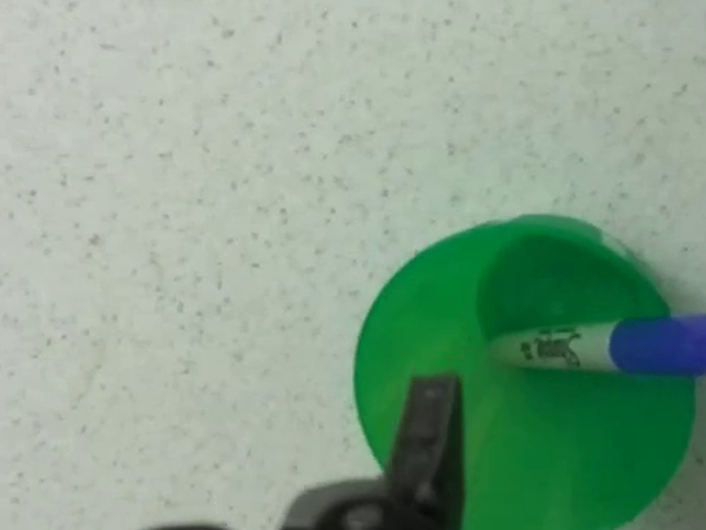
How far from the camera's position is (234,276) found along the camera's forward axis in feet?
1.075

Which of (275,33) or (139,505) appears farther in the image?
(139,505)

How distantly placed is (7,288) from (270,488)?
10.7 centimetres

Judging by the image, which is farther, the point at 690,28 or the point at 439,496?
the point at 690,28

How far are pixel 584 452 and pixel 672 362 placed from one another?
0.190ft

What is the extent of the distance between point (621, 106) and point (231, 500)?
0.182 metres

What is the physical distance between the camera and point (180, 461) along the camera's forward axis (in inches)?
13.77

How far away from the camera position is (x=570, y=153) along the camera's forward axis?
0.287m

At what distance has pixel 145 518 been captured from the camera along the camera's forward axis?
360mm

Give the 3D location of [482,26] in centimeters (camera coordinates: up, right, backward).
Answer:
(6.8, 3.7, -28.7)

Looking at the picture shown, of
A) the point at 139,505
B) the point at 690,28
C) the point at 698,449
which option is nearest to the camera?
the point at 690,28

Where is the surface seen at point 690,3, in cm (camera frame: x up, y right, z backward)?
(7.2, 9.2, -26.8)

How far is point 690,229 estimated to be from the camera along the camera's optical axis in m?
0.282

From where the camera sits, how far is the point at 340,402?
327mm

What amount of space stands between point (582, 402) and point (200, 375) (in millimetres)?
139

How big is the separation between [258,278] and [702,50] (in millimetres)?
151

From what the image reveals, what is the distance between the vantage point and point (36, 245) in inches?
13.60

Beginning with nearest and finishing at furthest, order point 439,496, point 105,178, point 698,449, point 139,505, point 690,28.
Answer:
point 439,496 → point 690,28 → point 698,449 → point 105,178 → point 139,505

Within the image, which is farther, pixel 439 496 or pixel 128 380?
pixel 128 380

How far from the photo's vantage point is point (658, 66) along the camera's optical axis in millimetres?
274

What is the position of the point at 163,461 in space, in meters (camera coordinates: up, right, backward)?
(-0.066, -0.062, -0.352)

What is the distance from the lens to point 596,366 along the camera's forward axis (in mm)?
226

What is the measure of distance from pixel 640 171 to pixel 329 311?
0.347 feet
